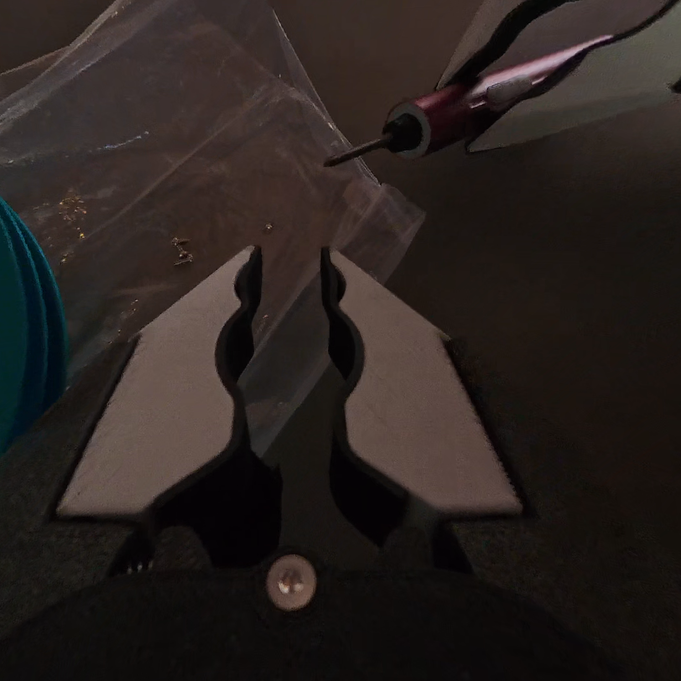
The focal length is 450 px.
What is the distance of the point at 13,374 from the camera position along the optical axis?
72 millimetres

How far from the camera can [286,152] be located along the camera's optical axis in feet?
0.570

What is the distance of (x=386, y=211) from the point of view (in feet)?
0.609

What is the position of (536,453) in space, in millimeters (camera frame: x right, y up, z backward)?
(31, -17, -77)

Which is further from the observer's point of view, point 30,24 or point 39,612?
point 30,24

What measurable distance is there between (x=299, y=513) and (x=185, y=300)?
3.55 inches

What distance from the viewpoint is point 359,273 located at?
11.8 centimetres

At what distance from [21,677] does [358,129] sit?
19.4 cm

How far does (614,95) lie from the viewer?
5.40 inches

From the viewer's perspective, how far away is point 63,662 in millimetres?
46

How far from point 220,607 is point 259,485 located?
0.104 meters

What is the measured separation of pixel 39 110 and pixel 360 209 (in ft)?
0.411

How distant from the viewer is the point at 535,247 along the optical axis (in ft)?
0.687

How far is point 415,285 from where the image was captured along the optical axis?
0.186 meters

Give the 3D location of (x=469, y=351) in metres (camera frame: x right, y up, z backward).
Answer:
(0.026, -0.001, -0.096)
